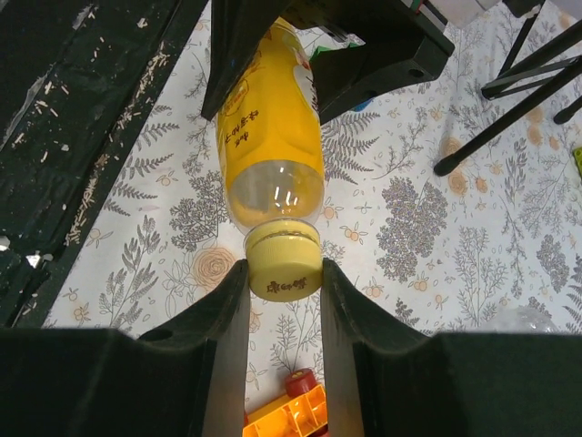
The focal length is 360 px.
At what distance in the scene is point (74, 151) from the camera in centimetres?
30.7

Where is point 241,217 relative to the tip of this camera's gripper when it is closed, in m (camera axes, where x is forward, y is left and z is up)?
(0.012, 0.021, 0.022)

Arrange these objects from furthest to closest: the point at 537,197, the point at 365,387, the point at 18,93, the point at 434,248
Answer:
1. the point at 537,197
2. the point at 434,248
3. the point at 18,93
4. the point at 365,387

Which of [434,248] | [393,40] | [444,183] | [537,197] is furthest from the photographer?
[537,197]

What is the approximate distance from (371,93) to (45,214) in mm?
270

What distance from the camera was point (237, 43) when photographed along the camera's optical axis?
180 millimetres

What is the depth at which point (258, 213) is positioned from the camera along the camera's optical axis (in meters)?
0.155

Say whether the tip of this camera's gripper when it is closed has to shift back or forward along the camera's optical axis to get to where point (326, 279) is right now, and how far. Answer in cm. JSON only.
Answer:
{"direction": "back", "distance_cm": 2.8}

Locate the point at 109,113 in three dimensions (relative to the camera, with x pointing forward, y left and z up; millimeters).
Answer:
(325, 167, 100)

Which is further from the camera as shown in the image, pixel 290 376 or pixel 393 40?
pixel 290 376

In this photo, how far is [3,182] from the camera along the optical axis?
0.283 m

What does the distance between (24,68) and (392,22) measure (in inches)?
12.19

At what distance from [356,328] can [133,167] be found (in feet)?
0.956

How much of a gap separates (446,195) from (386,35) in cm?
28.7

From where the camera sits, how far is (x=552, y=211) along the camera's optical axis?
0.486 metres

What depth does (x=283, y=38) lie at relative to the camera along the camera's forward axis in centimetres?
21.3

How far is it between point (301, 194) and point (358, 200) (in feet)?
0.793

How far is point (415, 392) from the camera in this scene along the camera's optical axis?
0.133ft

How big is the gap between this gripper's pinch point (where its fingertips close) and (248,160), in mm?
50

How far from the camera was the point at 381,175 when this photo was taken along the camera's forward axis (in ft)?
1.321

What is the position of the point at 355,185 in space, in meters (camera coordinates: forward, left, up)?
(0.388, -0.069, 0.040)

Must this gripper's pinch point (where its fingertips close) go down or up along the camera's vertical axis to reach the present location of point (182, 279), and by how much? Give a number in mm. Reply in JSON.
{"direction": "down", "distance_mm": 30}

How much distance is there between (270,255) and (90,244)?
224mm

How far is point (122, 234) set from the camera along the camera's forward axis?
0.987 ft

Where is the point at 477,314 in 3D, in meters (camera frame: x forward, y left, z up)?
(0.405, -0.213, -0.105)

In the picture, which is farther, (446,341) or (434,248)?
(434,248)

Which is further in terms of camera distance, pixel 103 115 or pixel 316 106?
pixel 103 115
